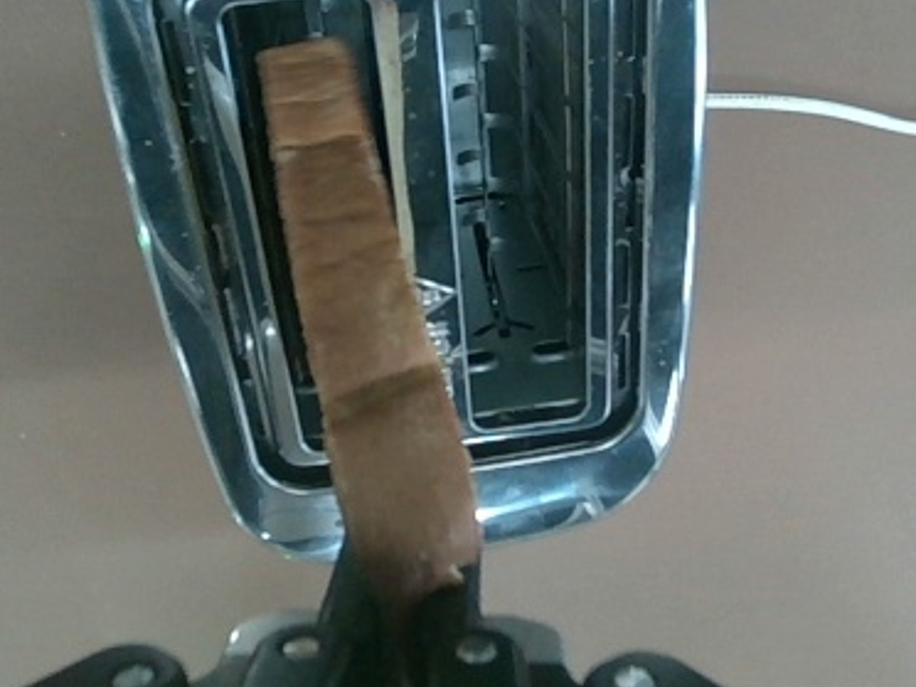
1. How wide do my fingers need to spread to hold the bread?
2.0 centimeters
2. What is the depth value of the bread?
16.2 centimeters
